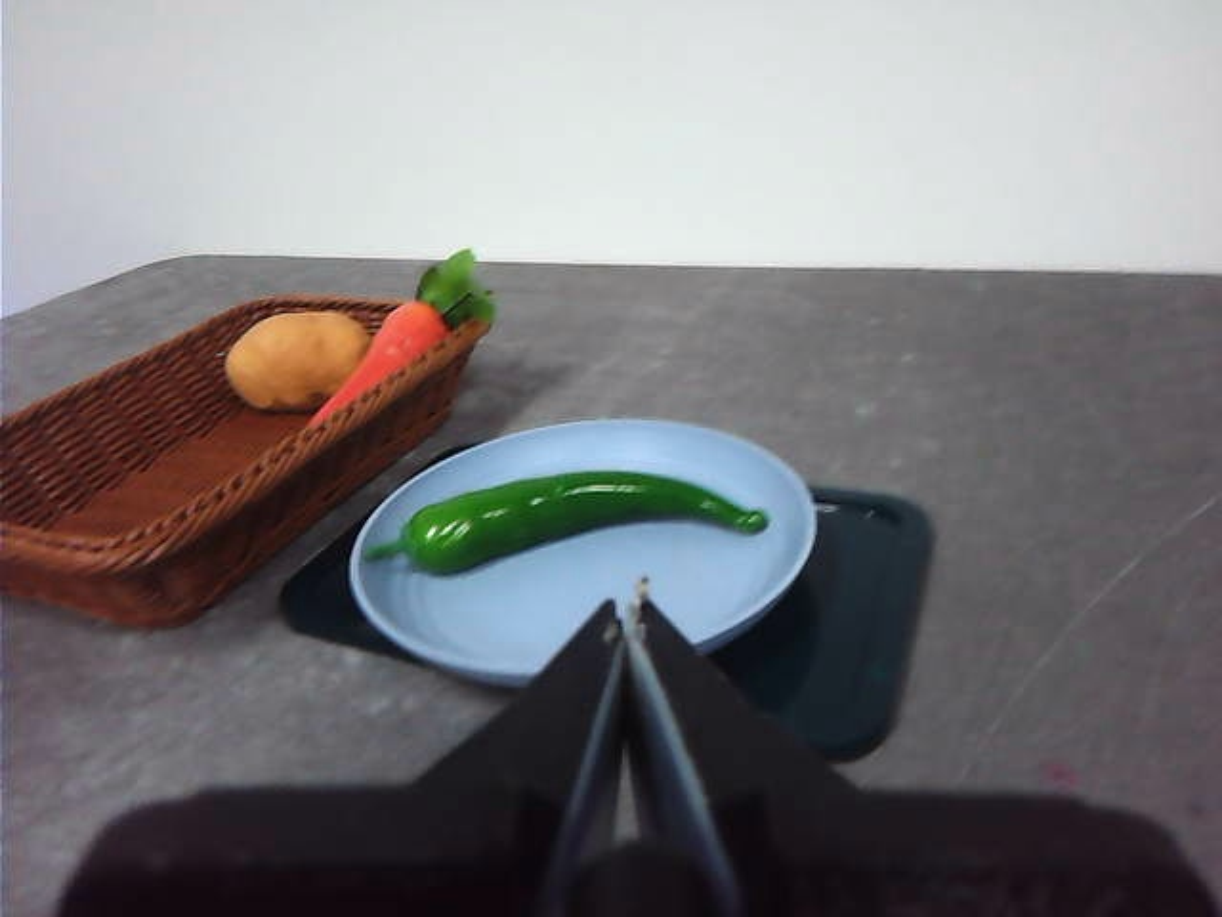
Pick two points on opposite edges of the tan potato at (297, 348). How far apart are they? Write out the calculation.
Actual size ≈ 5.8 cm
Edge pixels: (297, 314), (297, 409)
Apparent size = 409 − 314 = 95 px
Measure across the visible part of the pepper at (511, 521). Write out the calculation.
Actual size ≈ 14.6 cm
Edge pixels: (399, 537), (719, 494)
Apparent size = √((719 − 399)² + (537 − 494)²) = 323 px
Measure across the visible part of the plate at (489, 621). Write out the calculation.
Actual size ≈ 19.2 cm
Edge pixels: (352, 587), (813, 506)
Apparent size = √((813 − 352)² + (587 − 506)²) = 468 px
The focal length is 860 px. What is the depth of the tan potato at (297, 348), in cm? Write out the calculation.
Distance = focal length × actual size / apparent size = 860 × 5.8 / 95 = 52.5 cm
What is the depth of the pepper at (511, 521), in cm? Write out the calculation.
Distance = focal length × actual size / apparent size = 860 × 14.6 / 323 = 38.9 cm
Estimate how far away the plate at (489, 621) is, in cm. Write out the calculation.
Distance = focal length × actual size / apparent size = 860 × 19.2 / 468 = 35.3 cm
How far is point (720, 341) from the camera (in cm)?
62.5
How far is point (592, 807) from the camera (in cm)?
9.5
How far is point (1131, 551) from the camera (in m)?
0.372
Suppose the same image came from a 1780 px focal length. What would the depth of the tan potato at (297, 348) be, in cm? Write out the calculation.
Distance = focal length × actual size / apparent size = 1780 × 5.8 / 95 = 108.7 cm
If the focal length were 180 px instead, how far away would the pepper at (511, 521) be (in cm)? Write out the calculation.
Distance = focal length × actual size / apparent size = 180 × 14.6 / 323 = 8.1 cm
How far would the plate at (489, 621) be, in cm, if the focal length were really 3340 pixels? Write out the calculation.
Distance = focal length × actual size / apparent size = 3340 × 19.2 / 468 = 137.0 cm
